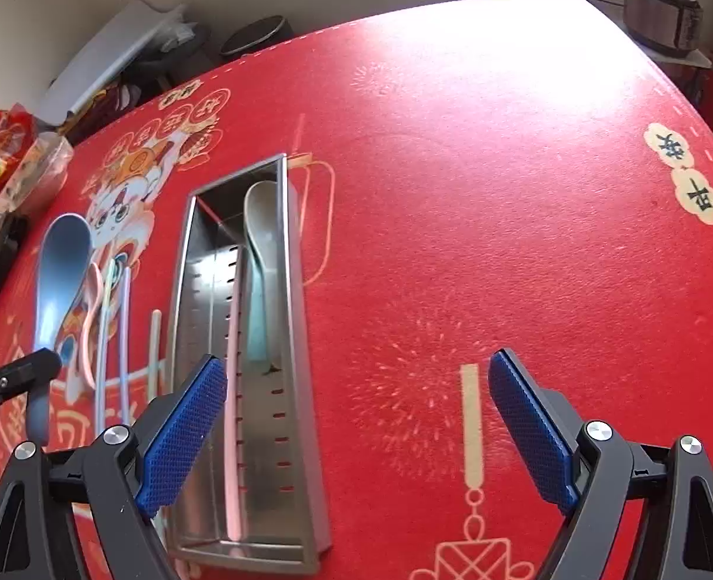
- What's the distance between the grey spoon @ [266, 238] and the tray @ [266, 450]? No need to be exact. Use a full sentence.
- Going straight from the grey spoon @ [266, 238] to the tray @ [266, 450] covers 150 millimetres.
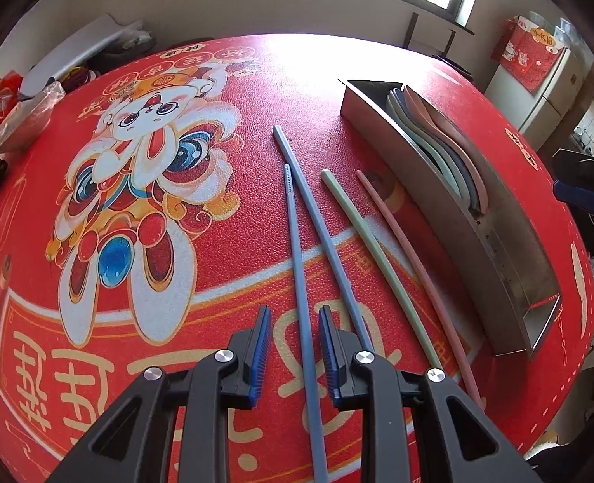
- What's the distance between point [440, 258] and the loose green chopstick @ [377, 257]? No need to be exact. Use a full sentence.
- Going straight from point [440, 258] to the loose green chopstick @ [377, 257] covers 57 millimetres.
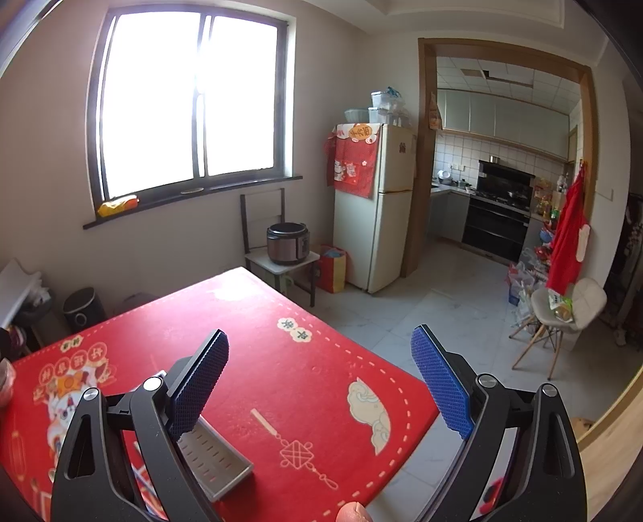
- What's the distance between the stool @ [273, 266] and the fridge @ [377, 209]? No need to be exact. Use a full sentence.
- Going straight from the stool @ [273, 266] to the fridge @ [377, 209] covers 839 millimetres.
